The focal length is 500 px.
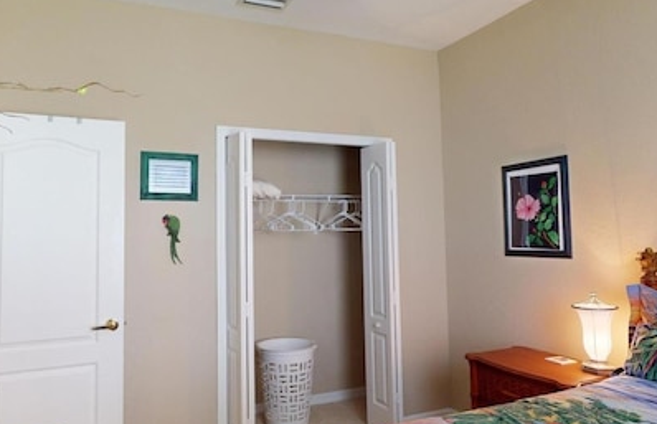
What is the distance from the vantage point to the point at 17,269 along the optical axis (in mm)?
2508

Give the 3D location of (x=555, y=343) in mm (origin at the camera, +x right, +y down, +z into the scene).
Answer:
(1353, 794, 3165)

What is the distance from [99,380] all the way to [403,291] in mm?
2200

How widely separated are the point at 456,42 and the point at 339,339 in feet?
8.63

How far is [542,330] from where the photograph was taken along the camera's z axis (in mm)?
3254

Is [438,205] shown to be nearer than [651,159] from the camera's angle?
No

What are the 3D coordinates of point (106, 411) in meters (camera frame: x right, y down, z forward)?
(-1.24, 1.11, 2.68)

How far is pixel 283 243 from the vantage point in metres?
4.16

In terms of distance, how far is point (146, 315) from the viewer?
9.67 feet

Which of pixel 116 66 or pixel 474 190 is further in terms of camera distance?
pixel 474 190

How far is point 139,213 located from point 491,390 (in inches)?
92.1

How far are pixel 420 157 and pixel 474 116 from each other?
1.64 ft

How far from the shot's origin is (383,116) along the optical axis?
12.7 feet

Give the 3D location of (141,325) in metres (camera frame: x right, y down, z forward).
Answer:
(-1.14, 0.69, 2.93)

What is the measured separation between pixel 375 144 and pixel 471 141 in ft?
2.35

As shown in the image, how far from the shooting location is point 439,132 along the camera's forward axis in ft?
13.4

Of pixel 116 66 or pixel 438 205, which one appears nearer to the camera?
pixel 116 66

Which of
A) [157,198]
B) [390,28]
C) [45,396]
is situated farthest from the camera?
[390,28]

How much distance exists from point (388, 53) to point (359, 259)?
178 cm

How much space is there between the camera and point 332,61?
145 inches

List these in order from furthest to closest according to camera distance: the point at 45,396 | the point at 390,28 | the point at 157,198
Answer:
the point at 390,28 > the point at 157,198 > the point at 45,396

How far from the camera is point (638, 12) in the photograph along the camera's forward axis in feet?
9.08

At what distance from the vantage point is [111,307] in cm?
274
